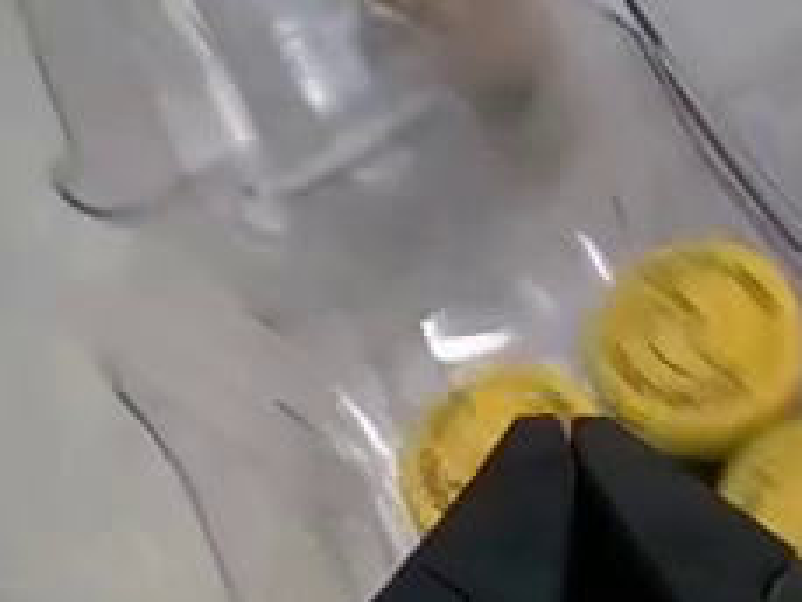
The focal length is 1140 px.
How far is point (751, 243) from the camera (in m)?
0.387
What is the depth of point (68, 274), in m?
0.463
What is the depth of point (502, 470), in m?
0.090
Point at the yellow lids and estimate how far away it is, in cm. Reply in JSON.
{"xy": [695, 337], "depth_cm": 26.0}
